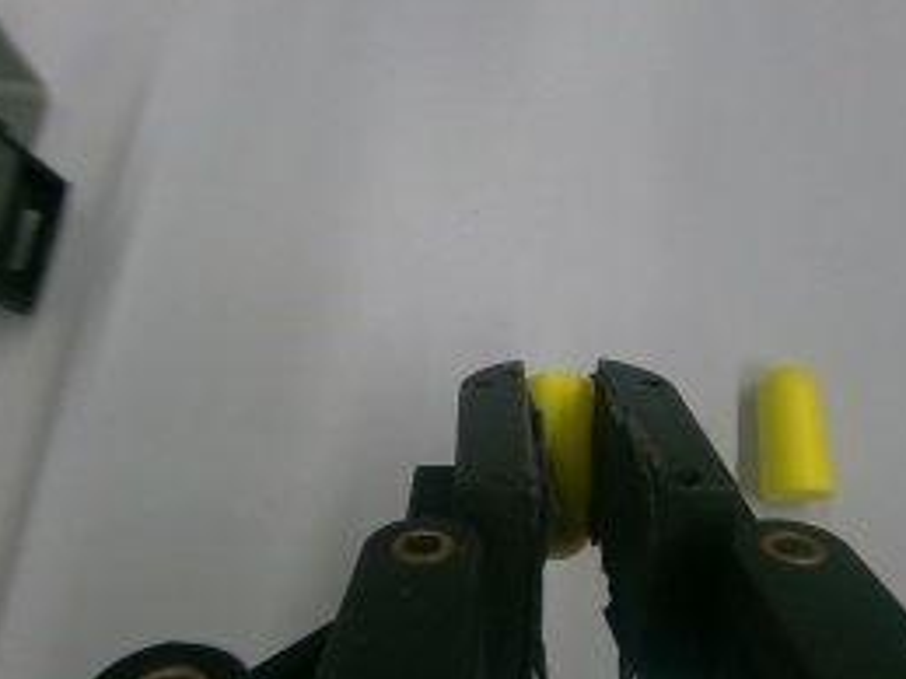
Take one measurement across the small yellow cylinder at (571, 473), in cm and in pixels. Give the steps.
Actual size ≈ 2.2 cm
Opposite edges: (558, 373), (582, 547)
Apparent size = √((582 − 558)² + (547 − 373)²) = 176 px
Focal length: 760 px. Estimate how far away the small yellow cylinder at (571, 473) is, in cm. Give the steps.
Distance = focal length × actual size ÷ apparent size = 760 × 2.2 ÷ 176 = 9.5 cm
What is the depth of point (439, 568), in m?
0.066
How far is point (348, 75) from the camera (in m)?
0.164
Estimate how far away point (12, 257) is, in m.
0.133
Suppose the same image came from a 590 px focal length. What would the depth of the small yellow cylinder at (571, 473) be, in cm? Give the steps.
Distance = focal length × actual size ÷ apparent size = 590 × 2.2 ÷ 176 = 7.4 cm
